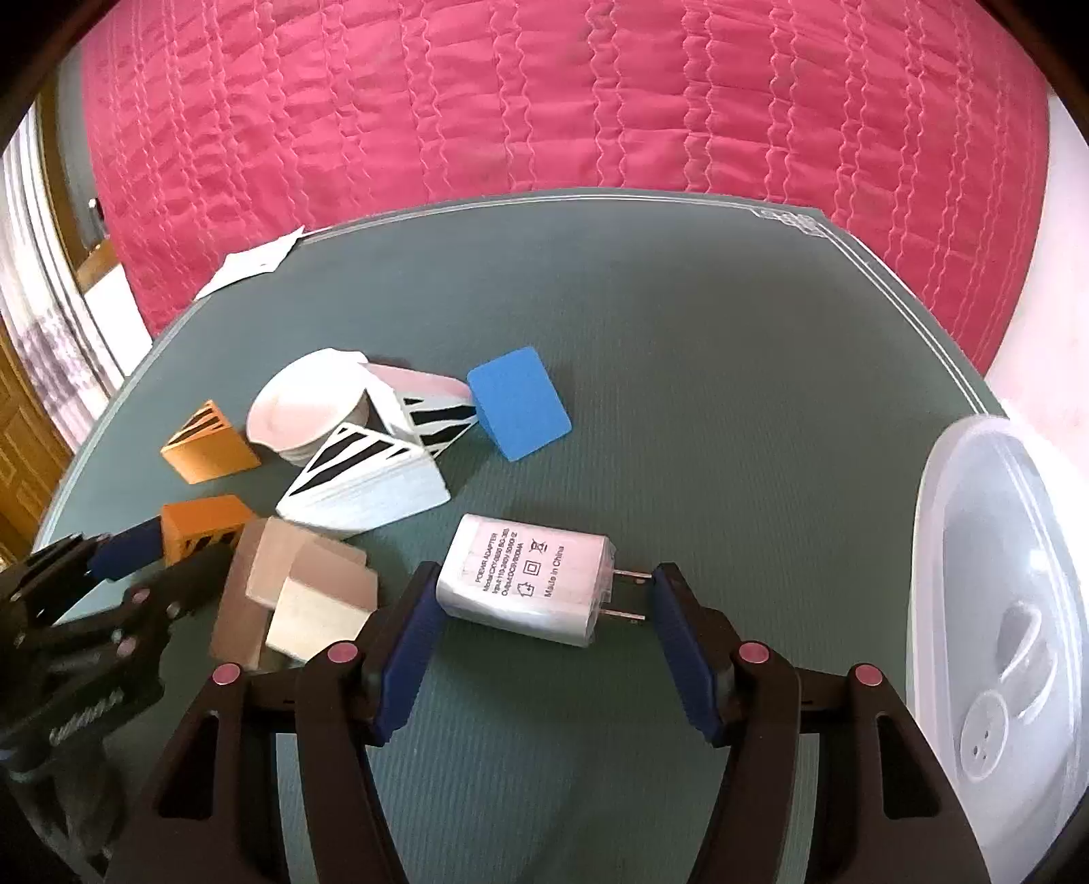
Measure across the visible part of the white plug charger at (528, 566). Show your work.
Physical size ≈ 3.0 cm
Edges: (514, 631), (537, 526)
Size in pixels = √((537 - 514)² + (631 - 526)²) = 107 px
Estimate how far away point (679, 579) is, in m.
0.10
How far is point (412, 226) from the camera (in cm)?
35.9
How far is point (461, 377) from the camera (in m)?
0.20
